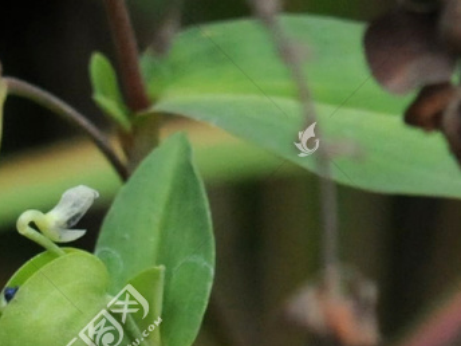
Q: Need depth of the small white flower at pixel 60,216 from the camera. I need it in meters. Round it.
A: around 0.16 meters
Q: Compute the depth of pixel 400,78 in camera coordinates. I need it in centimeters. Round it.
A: around 17 centimeters
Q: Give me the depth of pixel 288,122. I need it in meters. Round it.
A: around 0.20 meters
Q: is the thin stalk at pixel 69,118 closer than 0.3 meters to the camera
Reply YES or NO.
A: YES
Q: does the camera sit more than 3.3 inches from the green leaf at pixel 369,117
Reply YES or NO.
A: YES
